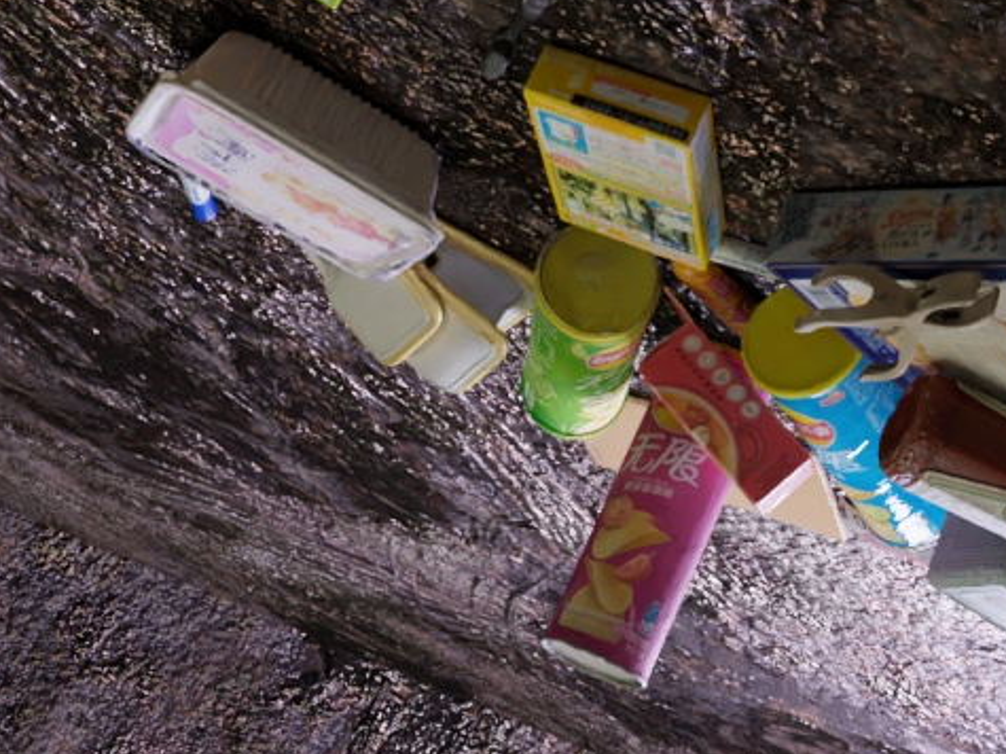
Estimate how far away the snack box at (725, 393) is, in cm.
111.6
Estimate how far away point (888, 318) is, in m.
0.888
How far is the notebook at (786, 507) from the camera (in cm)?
140.2
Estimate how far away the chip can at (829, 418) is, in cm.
111.9
